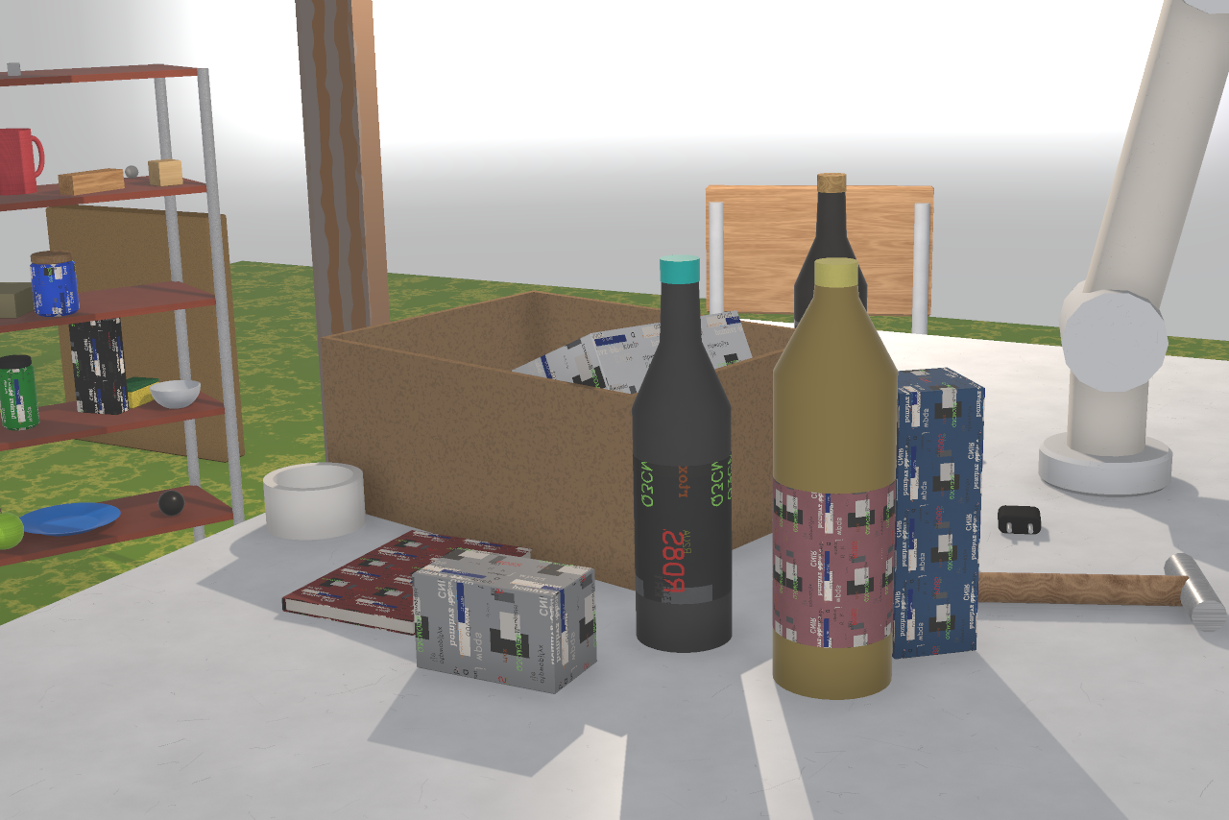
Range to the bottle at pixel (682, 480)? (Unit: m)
1.28

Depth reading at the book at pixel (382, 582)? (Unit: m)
1.45

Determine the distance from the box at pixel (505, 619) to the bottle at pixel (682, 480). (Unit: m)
0.17

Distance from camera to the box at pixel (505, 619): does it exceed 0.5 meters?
Yes

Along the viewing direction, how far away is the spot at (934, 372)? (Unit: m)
1.31

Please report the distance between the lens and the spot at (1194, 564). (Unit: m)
1.41

